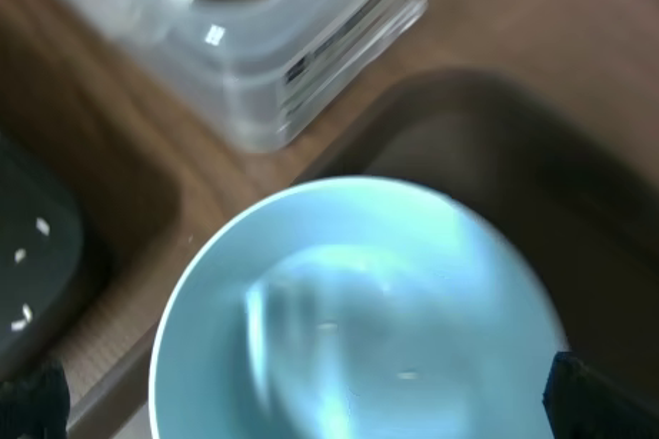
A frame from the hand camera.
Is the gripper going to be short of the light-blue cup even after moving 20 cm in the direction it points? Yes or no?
No.

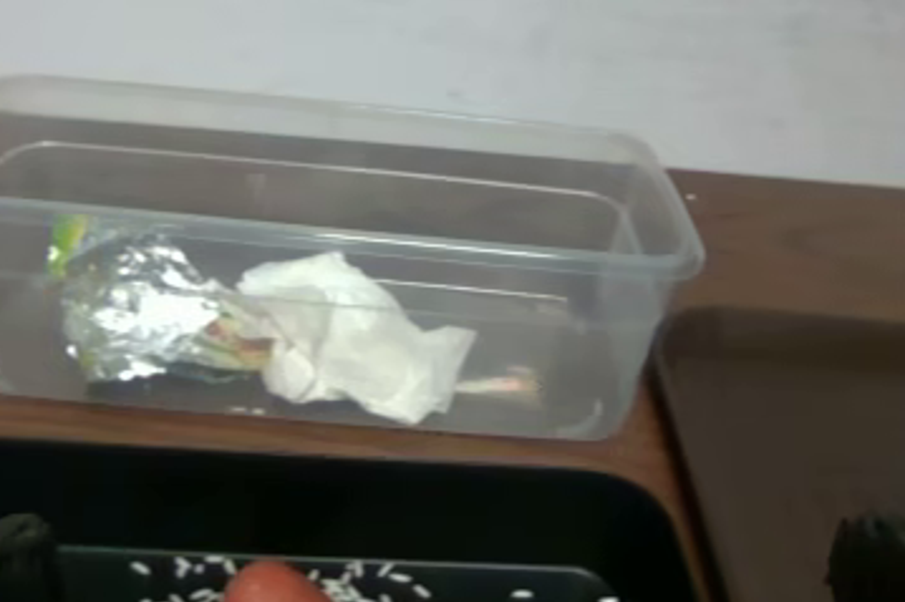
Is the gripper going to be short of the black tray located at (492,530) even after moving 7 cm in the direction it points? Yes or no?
Yes.

